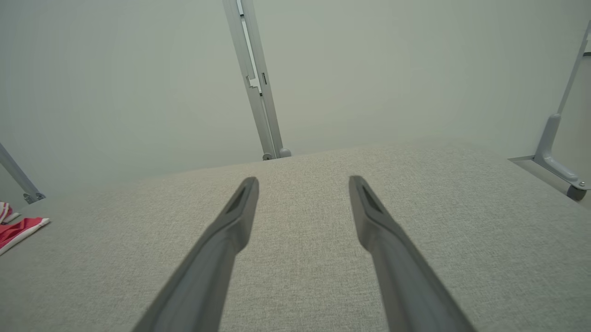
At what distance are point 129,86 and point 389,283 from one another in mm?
883

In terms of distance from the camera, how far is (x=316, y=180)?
370mm

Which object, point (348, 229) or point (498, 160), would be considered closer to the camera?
point (348, 229)

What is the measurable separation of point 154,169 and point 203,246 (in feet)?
3.019

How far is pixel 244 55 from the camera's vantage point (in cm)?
66.4

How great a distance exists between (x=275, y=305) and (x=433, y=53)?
2.521 ft

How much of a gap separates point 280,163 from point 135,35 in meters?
0.588

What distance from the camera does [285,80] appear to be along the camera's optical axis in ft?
2.306

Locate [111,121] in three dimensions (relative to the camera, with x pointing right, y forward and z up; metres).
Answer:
(-0.620, 0.752, 0.148)

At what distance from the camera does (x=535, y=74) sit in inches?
26.63

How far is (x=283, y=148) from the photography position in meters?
0.817

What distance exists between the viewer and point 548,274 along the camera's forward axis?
195 millimetres

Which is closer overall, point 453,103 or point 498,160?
point 498,160

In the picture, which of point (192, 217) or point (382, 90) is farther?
point (382, 90)

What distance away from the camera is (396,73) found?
0.688 meters

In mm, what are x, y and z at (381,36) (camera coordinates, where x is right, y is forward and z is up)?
(243, 639, 365)

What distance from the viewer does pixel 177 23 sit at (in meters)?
0.619
